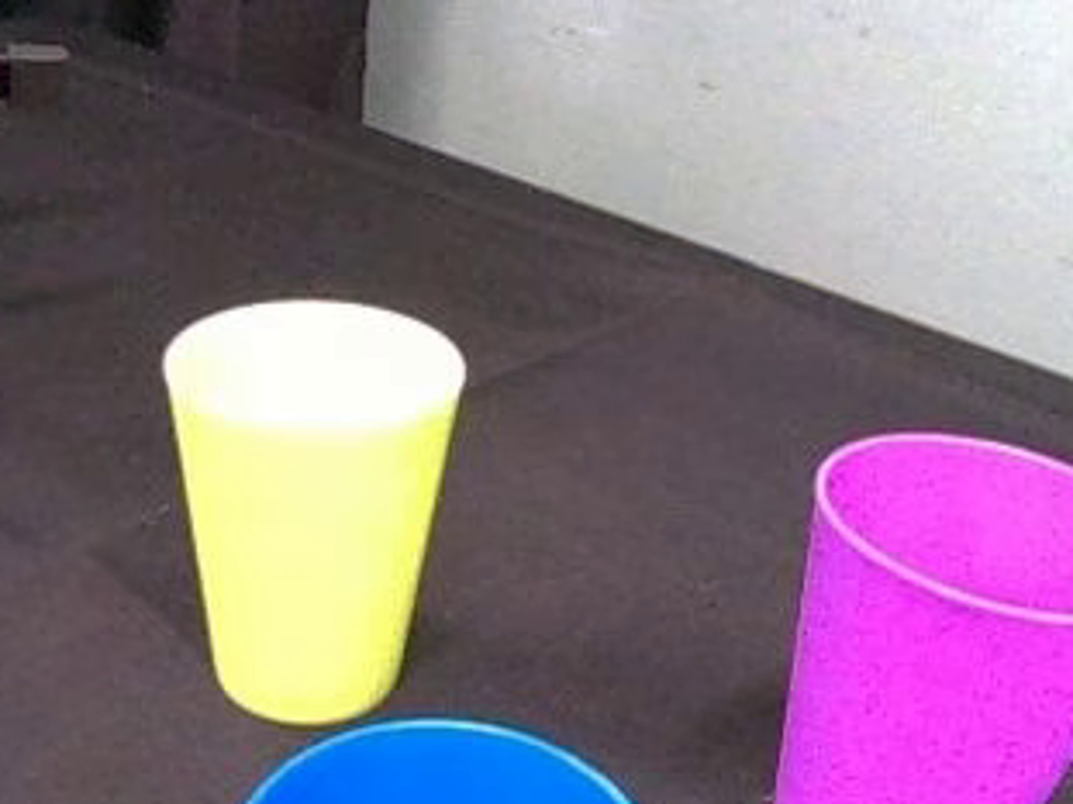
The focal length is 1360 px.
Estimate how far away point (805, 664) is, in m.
0.260
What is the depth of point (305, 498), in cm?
27.0
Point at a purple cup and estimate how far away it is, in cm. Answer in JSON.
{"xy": [912, 626], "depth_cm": 22.8}
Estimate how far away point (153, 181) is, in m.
0.638
